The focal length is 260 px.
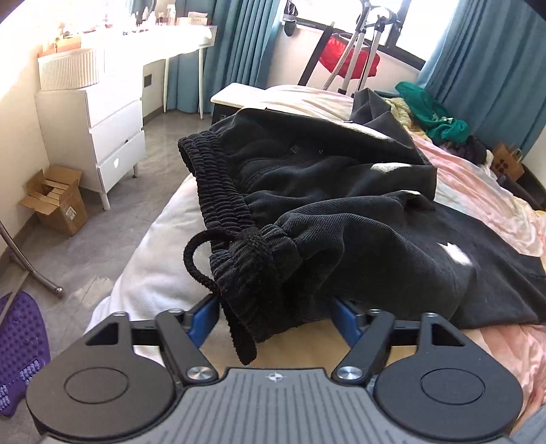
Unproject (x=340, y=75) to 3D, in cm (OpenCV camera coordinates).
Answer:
(37.9, -96.7, 126.5)

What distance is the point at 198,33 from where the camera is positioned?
3.671ft

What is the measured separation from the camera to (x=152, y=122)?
5.464 ft

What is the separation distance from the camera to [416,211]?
36.3cm

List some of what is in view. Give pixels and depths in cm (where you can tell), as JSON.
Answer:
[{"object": "white dresser", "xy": [113, 137], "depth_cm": 87.3}, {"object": "curtains", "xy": [478, 61]}, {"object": "black trousers", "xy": [341, 205]}, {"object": "bed", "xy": [154, 266], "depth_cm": 25.3}]

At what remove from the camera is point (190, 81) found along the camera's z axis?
64.38 inches

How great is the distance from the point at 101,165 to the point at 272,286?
1094 millimetres

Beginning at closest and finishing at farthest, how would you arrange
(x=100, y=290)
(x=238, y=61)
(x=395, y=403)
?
(x=395, y=403), (x=100, y=290), (x=238, y=61)

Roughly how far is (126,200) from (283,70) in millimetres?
1420

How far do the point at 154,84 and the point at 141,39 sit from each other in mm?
914

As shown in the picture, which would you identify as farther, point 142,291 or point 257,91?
point 257,91

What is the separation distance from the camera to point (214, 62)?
152.9 centimetres

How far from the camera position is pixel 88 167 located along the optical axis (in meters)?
0.853

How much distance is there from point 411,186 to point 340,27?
1.827 metres

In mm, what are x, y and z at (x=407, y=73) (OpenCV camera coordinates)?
(991, -1245, 1447)

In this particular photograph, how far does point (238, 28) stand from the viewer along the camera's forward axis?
1.337 m

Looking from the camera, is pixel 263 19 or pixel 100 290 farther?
pixel 263 19

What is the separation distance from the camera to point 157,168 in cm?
131.8
